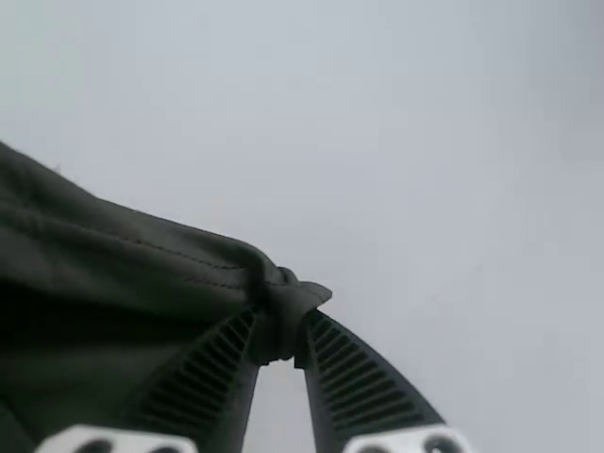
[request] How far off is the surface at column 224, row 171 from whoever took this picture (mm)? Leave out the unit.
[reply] 359
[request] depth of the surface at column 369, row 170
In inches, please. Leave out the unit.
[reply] 14.8
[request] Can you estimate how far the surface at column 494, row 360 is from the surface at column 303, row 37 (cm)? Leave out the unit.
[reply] 33.3
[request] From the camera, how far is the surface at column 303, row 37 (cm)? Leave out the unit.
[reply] 38.0
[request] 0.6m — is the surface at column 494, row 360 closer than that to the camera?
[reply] Yep.
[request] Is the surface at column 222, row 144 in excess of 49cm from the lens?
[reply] Nope.
